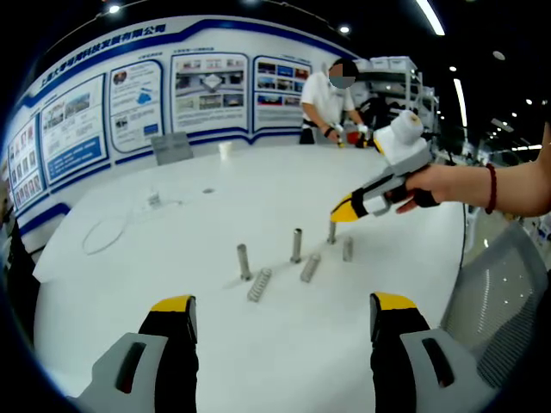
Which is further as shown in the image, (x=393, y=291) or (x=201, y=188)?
(x=201, y=188)

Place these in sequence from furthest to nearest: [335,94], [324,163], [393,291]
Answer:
[335,94]
[324,163]
[393,291]

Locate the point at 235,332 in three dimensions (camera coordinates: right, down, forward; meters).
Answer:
(-0.051, 0.139, 0.170)

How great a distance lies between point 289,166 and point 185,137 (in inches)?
60.20

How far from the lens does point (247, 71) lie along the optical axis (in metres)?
1.775

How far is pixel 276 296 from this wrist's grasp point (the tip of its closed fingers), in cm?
11.7

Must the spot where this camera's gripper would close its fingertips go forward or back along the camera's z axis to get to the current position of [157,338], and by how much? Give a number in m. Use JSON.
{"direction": "back", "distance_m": 0.065}

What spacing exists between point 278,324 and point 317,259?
0.123 meters

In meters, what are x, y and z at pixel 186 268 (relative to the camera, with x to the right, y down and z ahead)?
(-0.149, 0.091, 0.254)

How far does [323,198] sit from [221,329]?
0.399m

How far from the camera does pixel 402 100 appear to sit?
8.066ft

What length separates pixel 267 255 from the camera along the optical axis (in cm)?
29.0

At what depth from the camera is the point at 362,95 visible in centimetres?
209.0

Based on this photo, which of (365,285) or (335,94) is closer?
(365,285)

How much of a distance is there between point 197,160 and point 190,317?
1002mm

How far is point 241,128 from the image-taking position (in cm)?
213.8

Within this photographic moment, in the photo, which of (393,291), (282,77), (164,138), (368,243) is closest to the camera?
(393,291)

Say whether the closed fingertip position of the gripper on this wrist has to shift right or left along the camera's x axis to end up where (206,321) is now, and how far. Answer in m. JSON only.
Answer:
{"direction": "left", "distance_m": 0.093}

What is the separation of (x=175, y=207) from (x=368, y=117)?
8.338 ft

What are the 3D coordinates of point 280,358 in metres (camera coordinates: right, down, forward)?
(0.000, 0.153, 0.144)

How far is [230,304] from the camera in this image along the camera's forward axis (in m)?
0.205

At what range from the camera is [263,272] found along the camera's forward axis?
252 mm

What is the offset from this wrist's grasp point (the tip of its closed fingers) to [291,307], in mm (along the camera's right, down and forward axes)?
(11, 61, 88)

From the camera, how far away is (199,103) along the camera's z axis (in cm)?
169.6

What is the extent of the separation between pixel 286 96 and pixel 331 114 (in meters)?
1.212

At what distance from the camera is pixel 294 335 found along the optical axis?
17.0 centimetres

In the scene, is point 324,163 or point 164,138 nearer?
point 324,163
